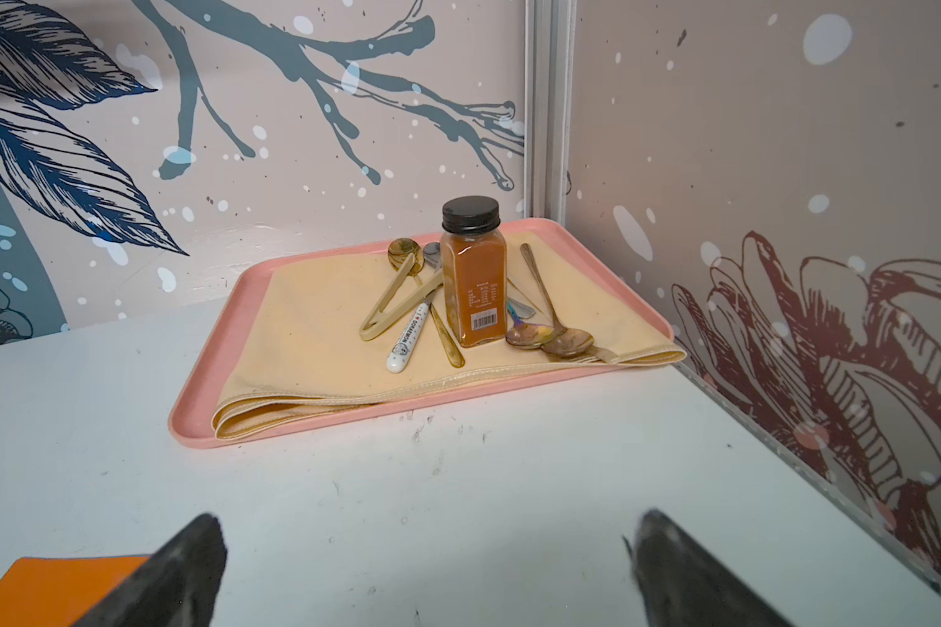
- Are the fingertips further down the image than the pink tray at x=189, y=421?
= Yep.
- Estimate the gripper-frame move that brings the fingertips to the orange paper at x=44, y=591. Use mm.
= left: 201, down: 141, forward: 67
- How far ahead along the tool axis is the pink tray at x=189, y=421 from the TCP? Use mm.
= 173
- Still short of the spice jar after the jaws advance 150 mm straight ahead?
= Yep.
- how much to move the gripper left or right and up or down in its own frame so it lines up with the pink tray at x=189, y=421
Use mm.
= left: 176, down: 129
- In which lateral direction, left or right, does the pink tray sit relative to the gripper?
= left
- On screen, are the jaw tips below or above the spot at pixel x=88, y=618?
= Above.
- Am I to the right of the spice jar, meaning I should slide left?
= Nope.
